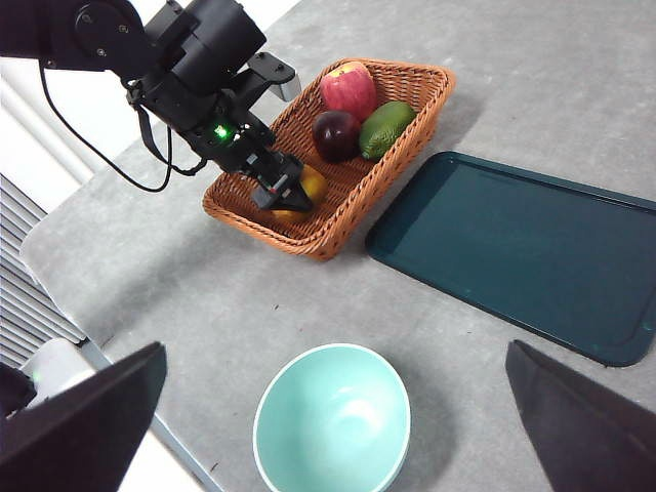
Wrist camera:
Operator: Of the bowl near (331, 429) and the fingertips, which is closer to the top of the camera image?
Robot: the fingertips
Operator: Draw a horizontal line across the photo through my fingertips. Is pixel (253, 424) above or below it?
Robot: below
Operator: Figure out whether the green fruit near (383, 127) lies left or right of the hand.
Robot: right
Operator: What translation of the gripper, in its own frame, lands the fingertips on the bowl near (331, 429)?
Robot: left: 0.004 metres; down: 0.209 metres; forward: 0.197 metres
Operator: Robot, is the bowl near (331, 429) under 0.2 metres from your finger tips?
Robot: nope
